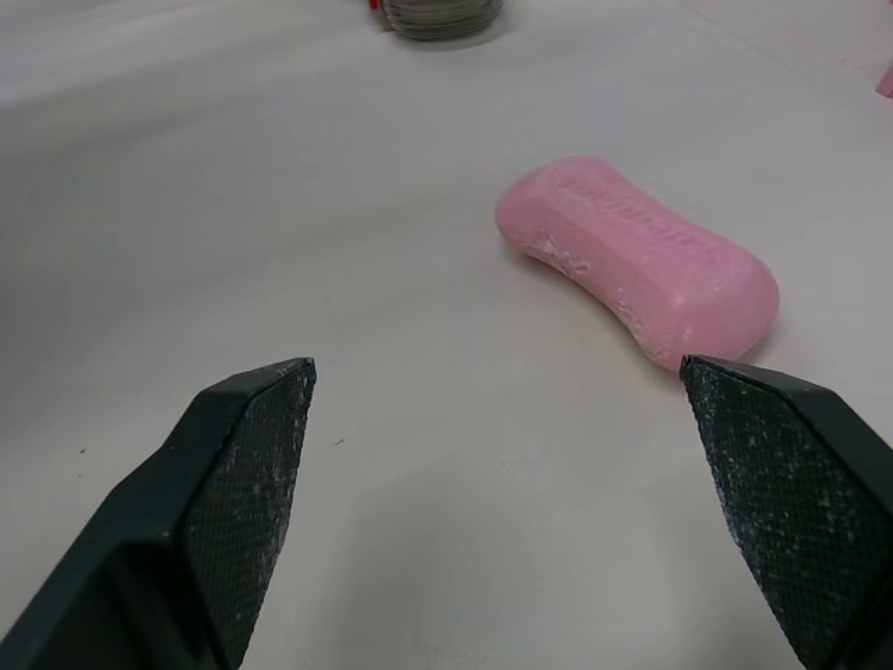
the pink soap near (635, 257) physical width (cm) = 3.5
range to the pink soap near (635, 257) (cm) = 15.2
the pink soap near (635, 257) length (cm) = 8.5
